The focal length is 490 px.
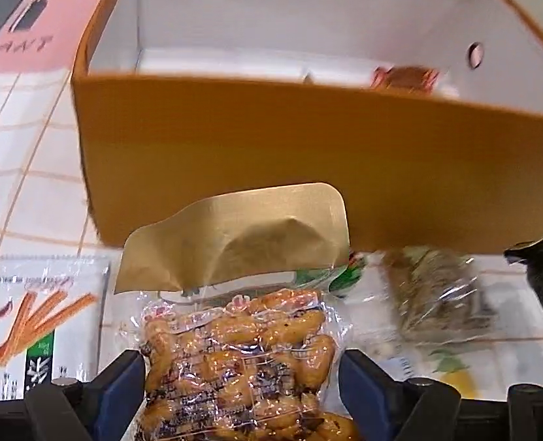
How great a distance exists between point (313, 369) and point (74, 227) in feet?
0.61

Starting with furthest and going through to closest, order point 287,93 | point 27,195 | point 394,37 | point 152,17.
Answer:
point 394,37
point 152,17
point 27,195
point 287,93

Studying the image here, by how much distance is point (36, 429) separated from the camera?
0.07 m

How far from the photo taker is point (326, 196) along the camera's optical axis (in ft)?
0.52

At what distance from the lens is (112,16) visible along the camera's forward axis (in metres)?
0.25

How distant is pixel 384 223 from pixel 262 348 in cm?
14.5

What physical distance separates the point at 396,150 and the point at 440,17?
9.54 inches

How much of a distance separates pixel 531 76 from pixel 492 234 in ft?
0.44

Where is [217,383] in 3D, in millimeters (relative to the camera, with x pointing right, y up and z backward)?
(-15, -46, -133)

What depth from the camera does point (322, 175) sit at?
231mm

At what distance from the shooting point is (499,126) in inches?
8.41

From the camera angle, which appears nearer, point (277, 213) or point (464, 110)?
point (277, 213)

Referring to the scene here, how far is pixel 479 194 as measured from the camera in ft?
0.83

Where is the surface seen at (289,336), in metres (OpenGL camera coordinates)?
(0.006, -0.035, -0.142)

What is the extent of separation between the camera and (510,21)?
335 millimetres

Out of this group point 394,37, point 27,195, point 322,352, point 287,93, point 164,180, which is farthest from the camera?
point 394,37

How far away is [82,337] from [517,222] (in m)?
0.26

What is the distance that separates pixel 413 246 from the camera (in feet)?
0.88

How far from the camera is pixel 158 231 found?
0.546ft

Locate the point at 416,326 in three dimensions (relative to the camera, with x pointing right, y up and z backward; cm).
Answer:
(7.0, -5.0, -22.3)

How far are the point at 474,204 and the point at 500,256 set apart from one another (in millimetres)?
72

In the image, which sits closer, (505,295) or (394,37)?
(505,295)

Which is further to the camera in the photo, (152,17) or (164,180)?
(152,17)
